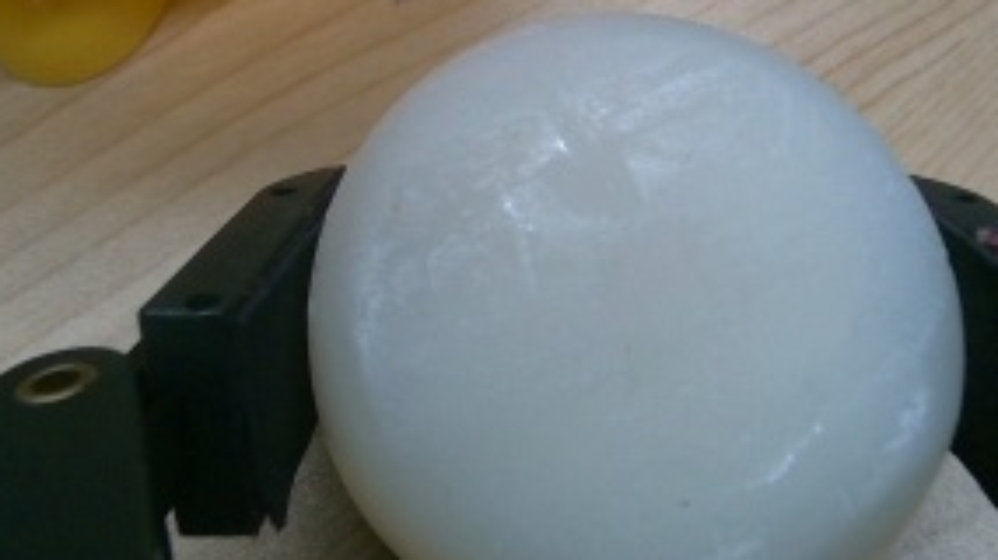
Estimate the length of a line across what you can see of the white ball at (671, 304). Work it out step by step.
True size ≈ 6.2 cm
Opposite edges: (313, 304), (954, 304)
Size in the image = 954 - 313 = 641 px
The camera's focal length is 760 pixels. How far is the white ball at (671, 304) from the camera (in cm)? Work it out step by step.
Depth = focal length * true size / size in the image = 760 * 6.2 / 641 = 7.4 cm
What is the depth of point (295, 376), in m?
0.075
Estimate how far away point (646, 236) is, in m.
0.070
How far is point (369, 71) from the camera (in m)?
0.126
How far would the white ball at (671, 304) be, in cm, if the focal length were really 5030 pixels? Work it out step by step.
Depth = focal length * true size / size in the image = 5030 * 6.2 / 641 = 48.7 cm
